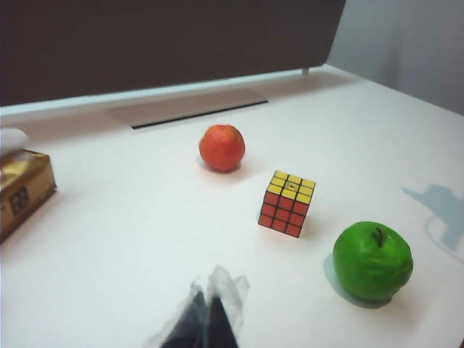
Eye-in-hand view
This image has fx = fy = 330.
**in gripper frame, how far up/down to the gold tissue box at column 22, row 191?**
Go 0.117 metres down.

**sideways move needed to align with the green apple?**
Best guess: 0.142 metres right.

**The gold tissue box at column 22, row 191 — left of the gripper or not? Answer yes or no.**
yes

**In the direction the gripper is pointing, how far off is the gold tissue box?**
0.248 metres.

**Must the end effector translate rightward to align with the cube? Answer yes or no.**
yes

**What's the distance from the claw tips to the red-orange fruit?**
0.413 metres in a straight line.

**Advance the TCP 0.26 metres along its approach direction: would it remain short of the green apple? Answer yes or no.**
no

